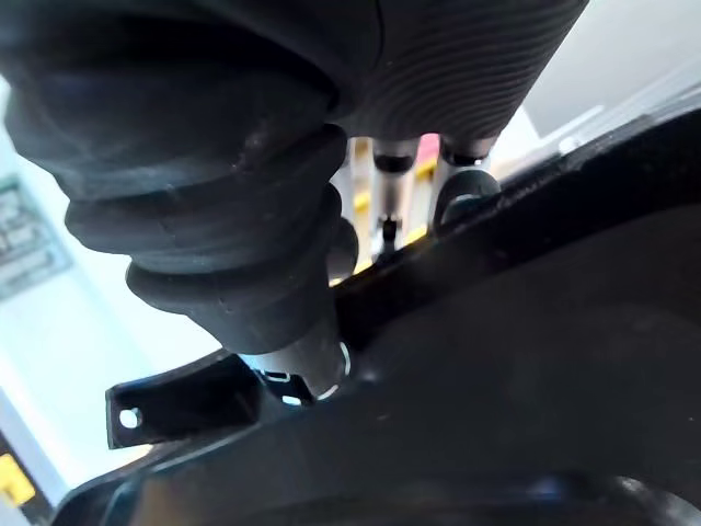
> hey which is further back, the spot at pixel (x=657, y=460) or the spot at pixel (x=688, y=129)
the spot at pixel (x=657, y=460)
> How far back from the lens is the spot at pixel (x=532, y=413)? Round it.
10 centimeters
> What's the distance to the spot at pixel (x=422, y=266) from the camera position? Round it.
9 centimeters
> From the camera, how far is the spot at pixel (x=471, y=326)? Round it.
9 centimeters
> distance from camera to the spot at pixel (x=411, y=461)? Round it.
11 centimeters
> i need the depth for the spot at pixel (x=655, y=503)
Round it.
10 centimeters
